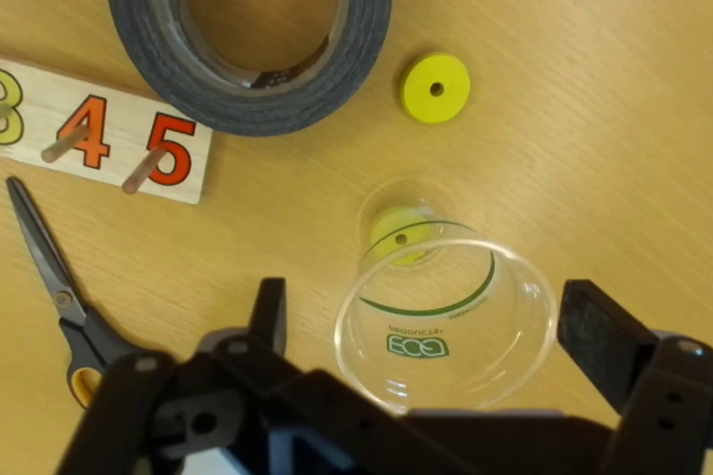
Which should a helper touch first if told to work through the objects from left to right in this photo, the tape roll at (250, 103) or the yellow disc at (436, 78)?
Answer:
the tape roll
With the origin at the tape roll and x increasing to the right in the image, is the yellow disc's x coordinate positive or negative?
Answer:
positive
